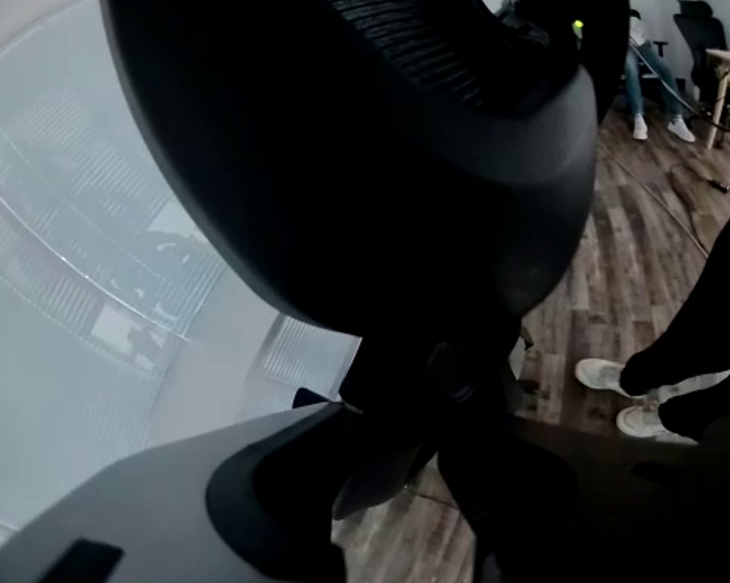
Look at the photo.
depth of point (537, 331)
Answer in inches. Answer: about 35.7 inches
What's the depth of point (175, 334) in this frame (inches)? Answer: about 29.7 inches
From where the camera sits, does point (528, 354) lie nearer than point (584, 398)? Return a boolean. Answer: false
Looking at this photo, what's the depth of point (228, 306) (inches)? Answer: about 34.7 inches
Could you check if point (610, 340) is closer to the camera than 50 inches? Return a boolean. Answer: true
